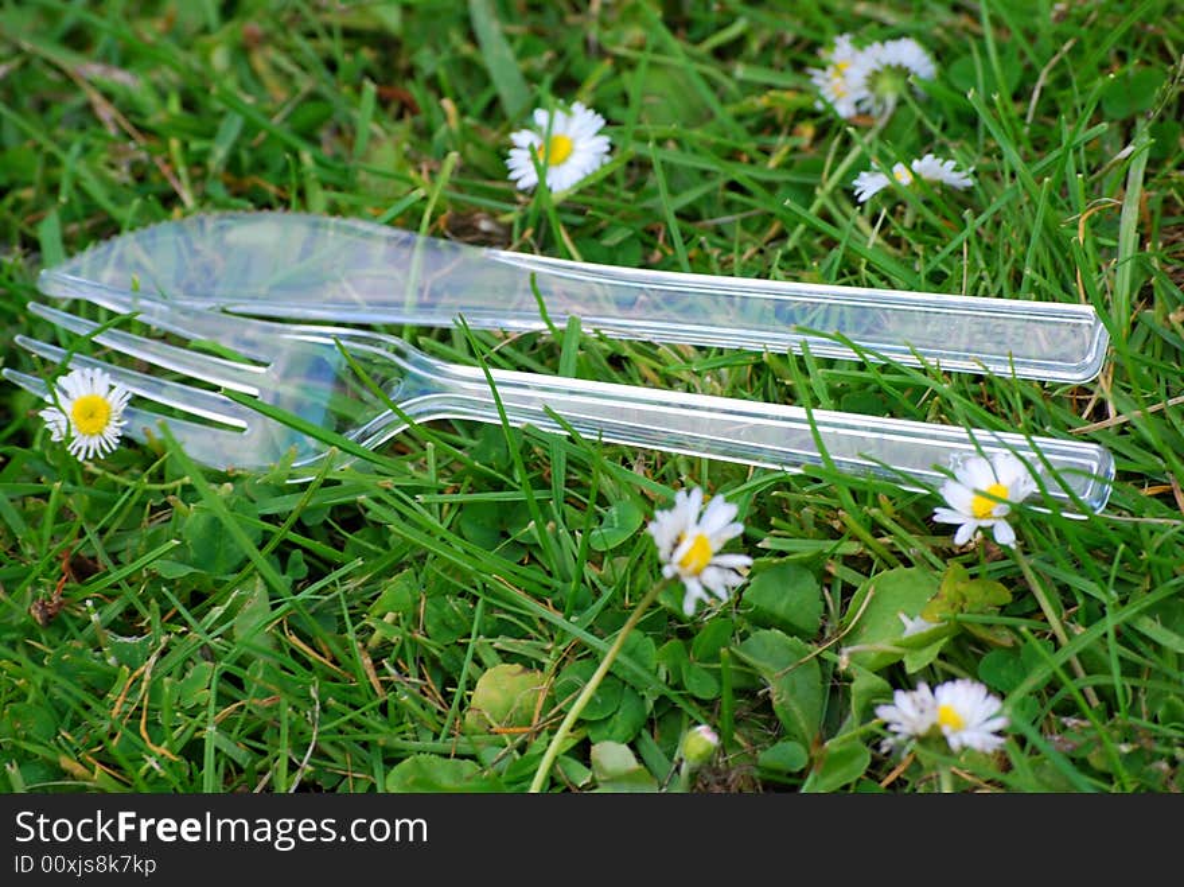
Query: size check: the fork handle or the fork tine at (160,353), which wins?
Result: fork handle
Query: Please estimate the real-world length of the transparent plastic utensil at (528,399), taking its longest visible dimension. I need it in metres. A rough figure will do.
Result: 0.18
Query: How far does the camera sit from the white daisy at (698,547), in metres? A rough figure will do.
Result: 0.26
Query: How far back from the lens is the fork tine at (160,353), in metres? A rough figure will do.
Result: 0.31
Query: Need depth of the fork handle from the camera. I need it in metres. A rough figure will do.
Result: 0.28
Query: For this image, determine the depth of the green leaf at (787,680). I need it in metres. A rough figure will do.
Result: 0.26
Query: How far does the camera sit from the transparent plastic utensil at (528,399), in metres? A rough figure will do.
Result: 0.29
